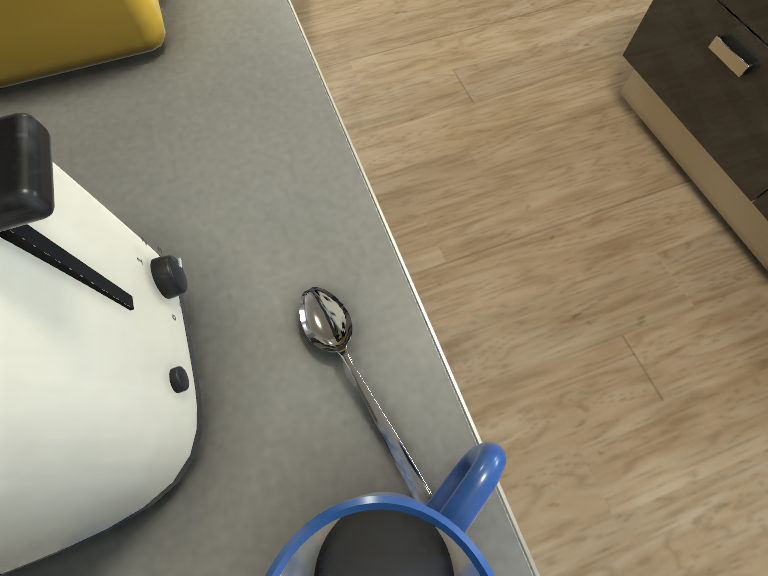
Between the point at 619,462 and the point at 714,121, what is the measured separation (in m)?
1.000

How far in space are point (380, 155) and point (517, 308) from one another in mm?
704

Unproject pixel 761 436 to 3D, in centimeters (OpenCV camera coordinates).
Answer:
(96.8, 38.1, 107.1)

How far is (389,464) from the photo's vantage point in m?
0.228

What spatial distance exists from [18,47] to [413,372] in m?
0.386

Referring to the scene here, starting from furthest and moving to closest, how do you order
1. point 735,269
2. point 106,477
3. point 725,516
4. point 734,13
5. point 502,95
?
point 502,95
point 735,269
point 734,13
point 725,516
point 106,477

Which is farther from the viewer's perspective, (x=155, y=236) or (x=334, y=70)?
(x=334, y=70)

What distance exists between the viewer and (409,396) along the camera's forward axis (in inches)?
9.56

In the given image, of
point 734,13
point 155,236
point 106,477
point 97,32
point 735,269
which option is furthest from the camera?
point 735,269

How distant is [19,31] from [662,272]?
4.831 ft

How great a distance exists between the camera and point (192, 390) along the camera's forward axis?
0.227 m

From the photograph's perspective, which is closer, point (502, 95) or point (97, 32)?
point (97, 32)

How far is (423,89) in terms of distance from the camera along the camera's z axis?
1589 mm

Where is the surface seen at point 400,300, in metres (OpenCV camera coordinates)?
(0.011, 0.008, 0.267)

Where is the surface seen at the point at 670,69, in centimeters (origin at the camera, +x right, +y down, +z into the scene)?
(87.9, -67.0, 128.0)

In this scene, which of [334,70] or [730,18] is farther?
[334,70]

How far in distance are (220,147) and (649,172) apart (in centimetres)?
152.6

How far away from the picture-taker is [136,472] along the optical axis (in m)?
0.179

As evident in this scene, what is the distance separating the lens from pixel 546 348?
3.848 ft

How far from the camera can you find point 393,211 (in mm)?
1367

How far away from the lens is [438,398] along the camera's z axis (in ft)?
0.794

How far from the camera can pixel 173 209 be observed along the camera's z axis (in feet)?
0.979

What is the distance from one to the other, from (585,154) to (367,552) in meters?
1.550
